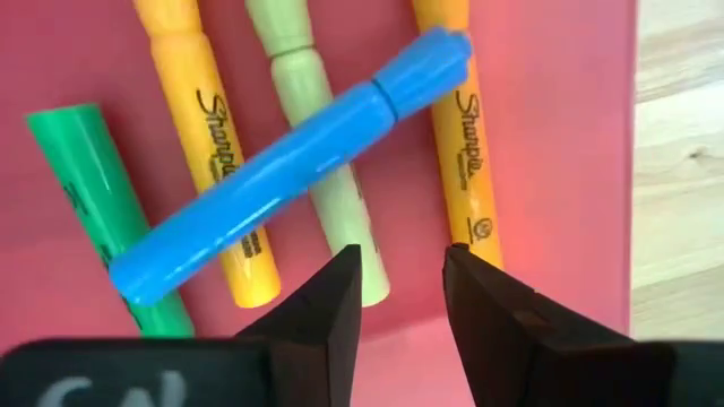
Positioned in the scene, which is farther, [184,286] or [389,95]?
[184,286]

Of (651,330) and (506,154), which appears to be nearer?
(506,154)

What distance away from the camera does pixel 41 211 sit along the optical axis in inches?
5.02

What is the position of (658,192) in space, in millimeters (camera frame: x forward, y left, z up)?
(167, -137, 4)

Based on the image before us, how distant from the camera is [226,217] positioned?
0.107 meters

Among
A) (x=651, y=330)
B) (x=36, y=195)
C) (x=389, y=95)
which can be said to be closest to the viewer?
(x=389, y=95)

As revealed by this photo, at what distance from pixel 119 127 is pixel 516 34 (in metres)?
0.143

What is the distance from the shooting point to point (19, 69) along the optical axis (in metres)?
0.114

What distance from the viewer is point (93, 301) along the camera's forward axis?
14.1 cm

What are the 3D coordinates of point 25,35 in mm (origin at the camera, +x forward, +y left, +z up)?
(111, 102, 50)

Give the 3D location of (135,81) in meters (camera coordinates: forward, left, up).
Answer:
(0.119, 0.074, 0.039)

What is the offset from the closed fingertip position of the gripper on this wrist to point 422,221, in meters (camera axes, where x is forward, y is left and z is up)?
(0.040, -0.015, 0.010)

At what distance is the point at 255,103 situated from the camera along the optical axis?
0.412ft

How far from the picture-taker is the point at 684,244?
179 mm

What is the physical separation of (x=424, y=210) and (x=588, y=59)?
8.6cm

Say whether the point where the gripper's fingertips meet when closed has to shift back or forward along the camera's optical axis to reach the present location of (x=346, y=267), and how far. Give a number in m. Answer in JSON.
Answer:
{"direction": "back", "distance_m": 0.018}

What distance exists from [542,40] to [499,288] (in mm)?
106

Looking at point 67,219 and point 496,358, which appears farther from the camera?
point 67,219

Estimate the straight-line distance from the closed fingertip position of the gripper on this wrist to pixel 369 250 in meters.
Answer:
0.027

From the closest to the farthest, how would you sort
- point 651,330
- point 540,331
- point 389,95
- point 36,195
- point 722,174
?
point 540,331, point 389,95, point 36,195, point 722,174, point 651,330

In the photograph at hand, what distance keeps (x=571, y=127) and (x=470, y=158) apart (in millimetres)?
56

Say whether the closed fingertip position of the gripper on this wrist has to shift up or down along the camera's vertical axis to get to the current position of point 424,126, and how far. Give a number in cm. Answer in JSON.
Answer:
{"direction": "up", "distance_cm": 4.6}

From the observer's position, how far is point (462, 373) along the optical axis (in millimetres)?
180

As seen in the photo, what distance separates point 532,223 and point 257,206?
0.119 m

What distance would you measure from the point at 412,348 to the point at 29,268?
15.7cm

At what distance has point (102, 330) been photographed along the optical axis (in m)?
0.145

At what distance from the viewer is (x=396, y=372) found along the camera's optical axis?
174 mm
